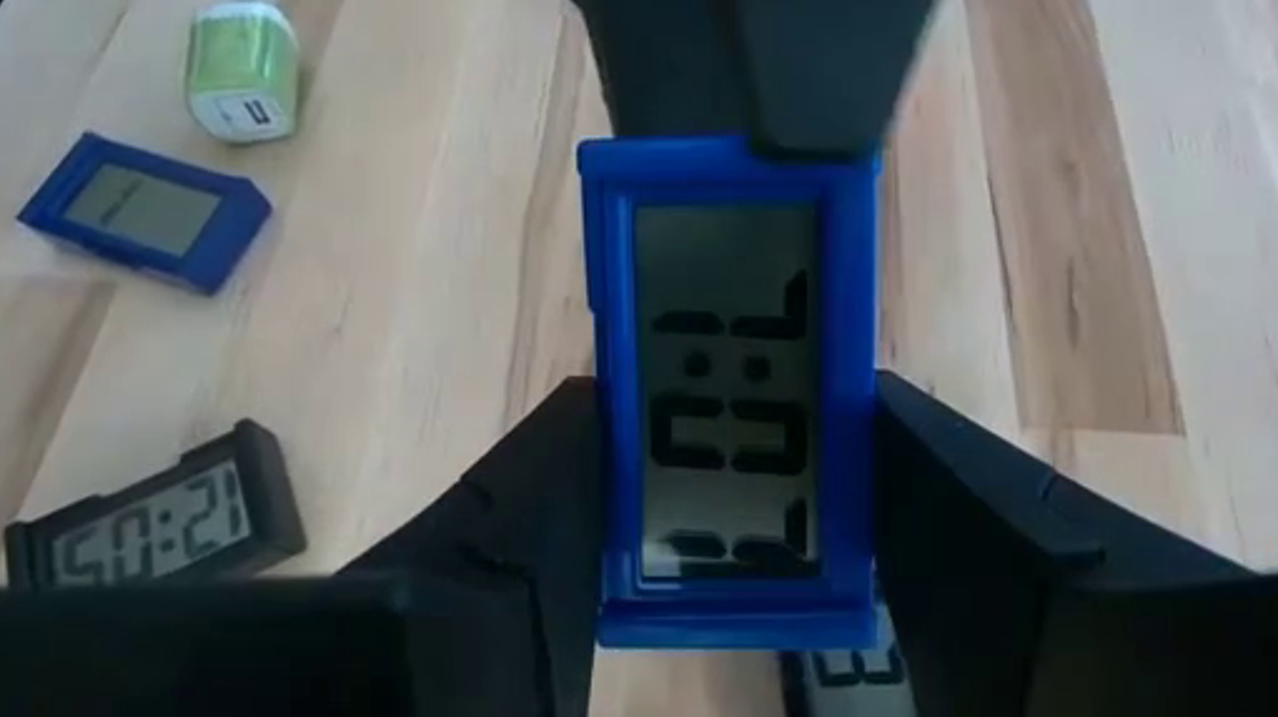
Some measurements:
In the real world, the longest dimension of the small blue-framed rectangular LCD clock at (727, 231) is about 60 mm.
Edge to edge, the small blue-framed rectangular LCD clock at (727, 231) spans 32 mm.
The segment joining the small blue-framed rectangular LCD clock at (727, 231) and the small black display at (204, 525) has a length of 175 mm.
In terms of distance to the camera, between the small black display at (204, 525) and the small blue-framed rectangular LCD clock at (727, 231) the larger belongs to the small black display.
